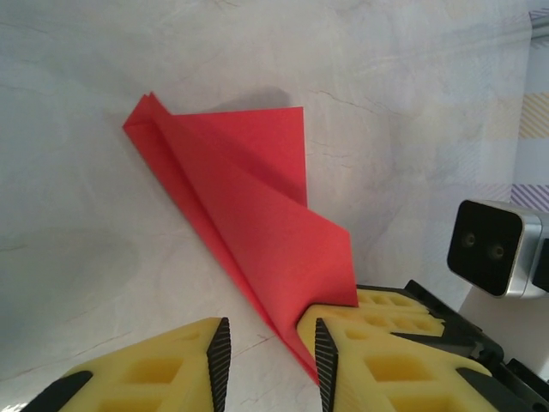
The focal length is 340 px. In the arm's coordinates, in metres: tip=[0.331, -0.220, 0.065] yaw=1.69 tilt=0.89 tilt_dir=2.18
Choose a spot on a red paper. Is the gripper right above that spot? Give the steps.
Red paper: pixel (229, 167)
Where the gripper would land: (177, 296)
Error right in the picture ≈ 0.012 m
Error up in the picture ≈ 0.047 m
Picture right, in the arm's axes = (cos(yaw), sin(yaw)) = (cos(1.69), sin(1.69)) = (-0.119, 0.993)
Picture up, in the arm's axes = (-sin(yaw), cos(yaw)) = (-0.993, -0.119)
Move = error right * picture right + error up * picture up = 0.012 * (-0.119, 0.993) + 0.047 * (-0.993, -0.119) = (-0.048, 0.006) m
Target = tip + move = (0.331, -0.220) + (-0.048, 0.006) = (0.283, -0.214) m
Distance to move = sqrt((-0.048)^2 + 0.006^2) = 0.048 m
Lined up (within 0.02 m)? 0.048 >= 0.02, so no
